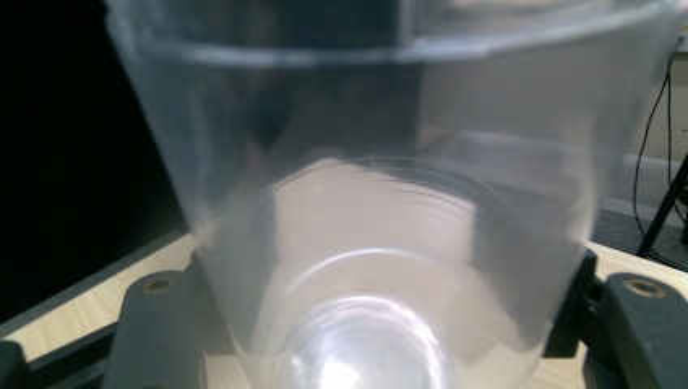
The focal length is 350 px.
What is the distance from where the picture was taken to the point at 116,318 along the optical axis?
1.214 ft

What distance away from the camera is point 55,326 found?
0.373 meters

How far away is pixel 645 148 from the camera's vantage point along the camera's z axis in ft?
3.816

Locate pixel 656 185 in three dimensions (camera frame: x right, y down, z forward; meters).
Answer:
(1.084, -0.029, 1.213)

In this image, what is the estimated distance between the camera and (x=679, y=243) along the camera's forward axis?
115.8cm

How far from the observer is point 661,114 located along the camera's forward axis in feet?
3.584

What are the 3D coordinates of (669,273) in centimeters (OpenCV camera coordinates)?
(29.5, 7.2, 31.7)

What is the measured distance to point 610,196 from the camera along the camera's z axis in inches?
51.39

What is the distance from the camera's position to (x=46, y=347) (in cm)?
35.1

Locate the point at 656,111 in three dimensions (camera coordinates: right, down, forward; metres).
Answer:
(0.980, -0.260, 1.096)

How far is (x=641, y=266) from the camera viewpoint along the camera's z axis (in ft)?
1.073

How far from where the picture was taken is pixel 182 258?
17.27 inches
